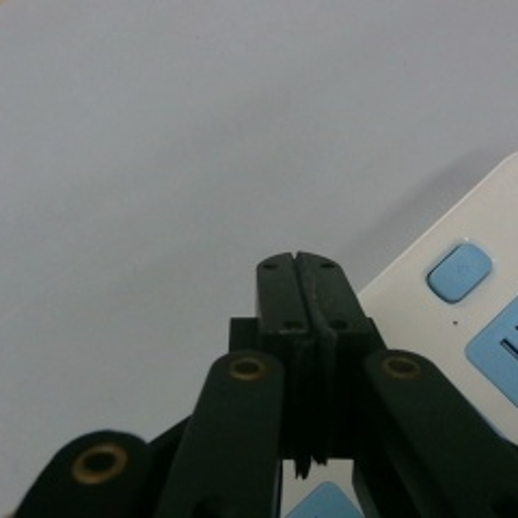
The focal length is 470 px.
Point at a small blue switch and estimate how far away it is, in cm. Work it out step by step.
Pixel: (460, 270)
Endpoints: (437, 295), (481, 250)
Span in pixels = √((481 - 437)² + (295 - 250)²) = 63 px
Real span ≈ 1.9 cm
Distance from the camera = focal length × real span / span in pixels = 470 × 1.9 / 63 = 14.2 cm
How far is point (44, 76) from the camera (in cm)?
23.0
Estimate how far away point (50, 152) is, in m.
0.215
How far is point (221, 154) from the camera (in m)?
0.200
